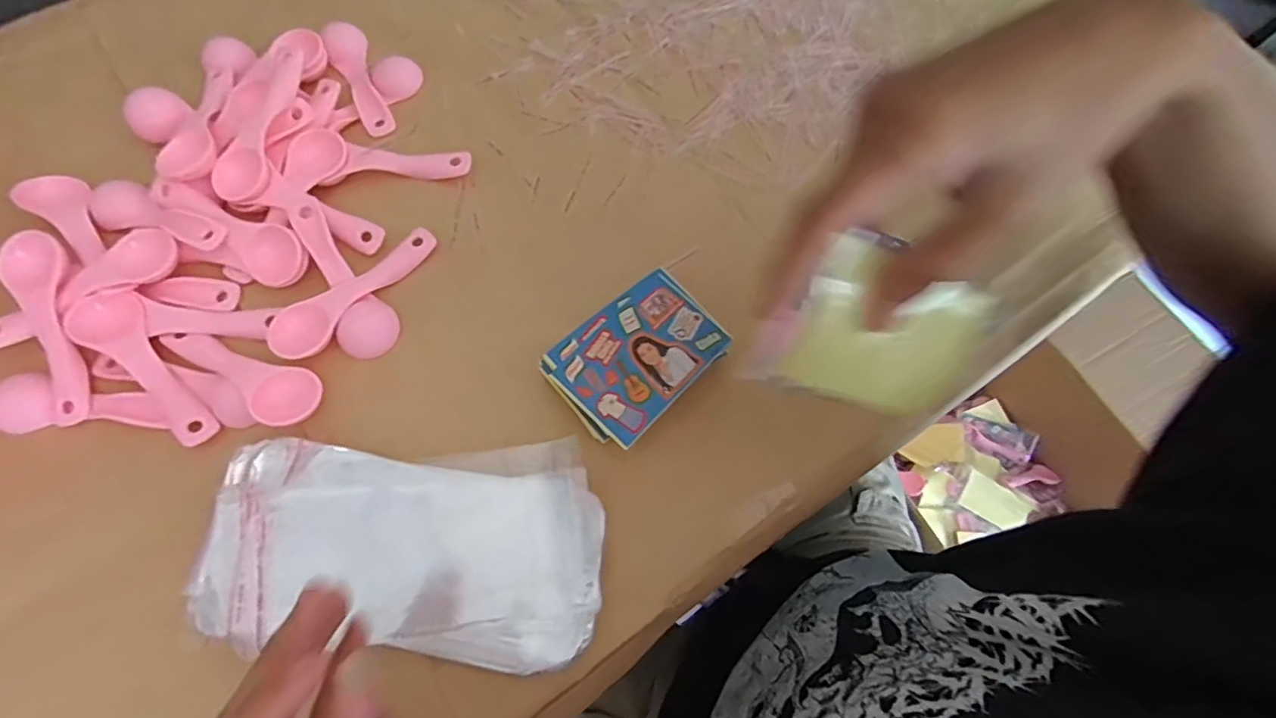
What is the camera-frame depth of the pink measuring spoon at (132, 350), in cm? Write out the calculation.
Opposite edges: (81, 299), (219, 429)
Physical size parallel to the image plane ≈ 10.9 cm
Size in pixels = √((219 − 81)² + (429 − 299)²) = 190 px
Focal length ≈ 550 px
Distance = focal length × physical size ÷ size in pixels = 550 × 10.9 ÷ 190 = 31.6 cm
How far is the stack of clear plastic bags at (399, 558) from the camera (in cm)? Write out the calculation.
Opposite edges: (195, 563), (602, 560)
Physical size parallel to the image plane ≈ 21.3 cm
Size in pixels = √((602 − 195)² + (563 − 560)²) = 407 px
Distance = focal length × physical size ÷ size in pixels = 550 × 21.3 ÷ 407 = 28.8 cm
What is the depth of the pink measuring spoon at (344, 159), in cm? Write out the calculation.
Opposite edges: (283, 170), (471, 155)
Physical size parallel to the image plane ≈ 12.5 cm
Size in pixels = √((471 − 283)² + (170 − 155)²) = 189 px
Distance = focal length × physical size ÷ size in pixels = 550 × 12.5 ÷ 189 = 36.4 cm
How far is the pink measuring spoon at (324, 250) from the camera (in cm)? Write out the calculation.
Opposite edges: (292, 196), (378, 357)
Physical size parallel to the image plane ≈ 11.3 cm
Size in pixels = √((378 − 292)² + (357 − 196)²) = 183 px
Distance = focal length × physical size ÷ size in pixels = 550 × 11.3 ÷ 183 = 34.0 cm
